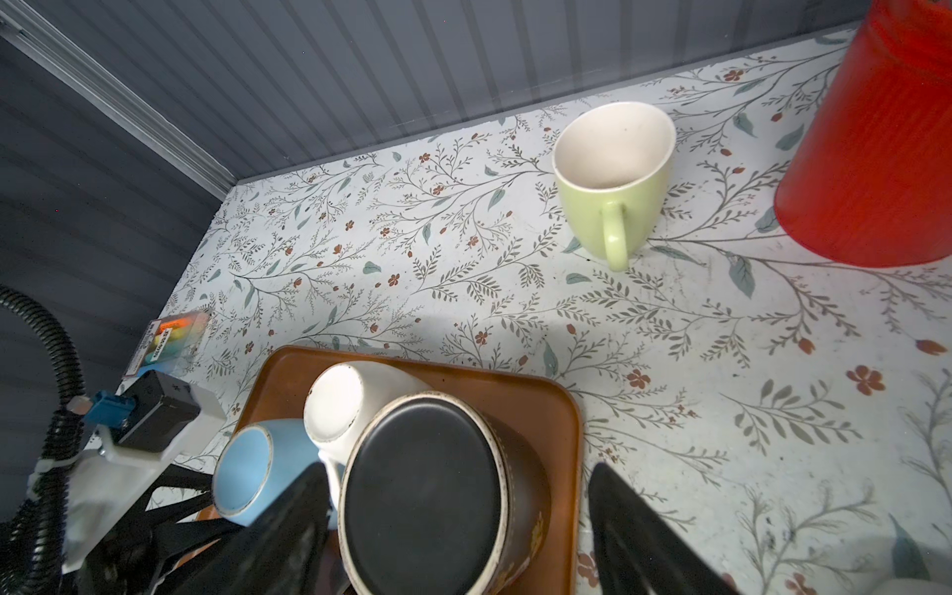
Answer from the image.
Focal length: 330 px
[request] Which one, the light green mug at (613, 151) or the blue mug at (269, 451), is closer to the gripper's fingertips?
A. the blue mug
B. the light green mug
[reply] A. the blue mug
[request] Relative to the white cup at (355, 387), is the gripper positioned on the left or the right in this image?
A. right
B. left
[reply] A. right
[request] Toward the light green mug at (613, 151) in the image: is the white cup at (355, 387) moved up or down?
A. down
B. up
[reply] B. up
